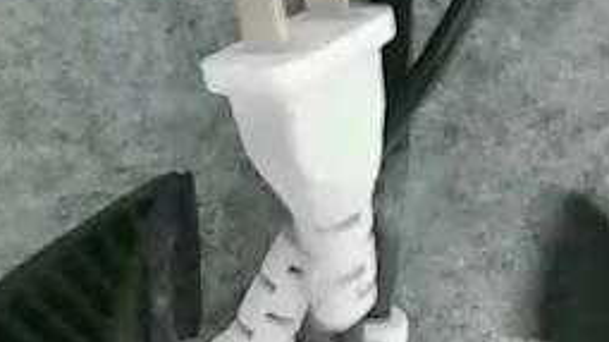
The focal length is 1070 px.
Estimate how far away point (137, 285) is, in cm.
11.2
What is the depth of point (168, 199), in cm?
12.3
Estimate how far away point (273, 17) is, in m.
0.12
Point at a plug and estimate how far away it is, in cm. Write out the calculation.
Pixel: (302, 77)
Edges: (229, 107), (382, 117)
Span in the image = sqrt((382 - 229)^2 + (117 - 107)^2) = 153 px
Physical span: about 1.8 cm
Depth = focal length * physical span / span in the image = 1070 * 1.8 / 153 = 12.6 cm
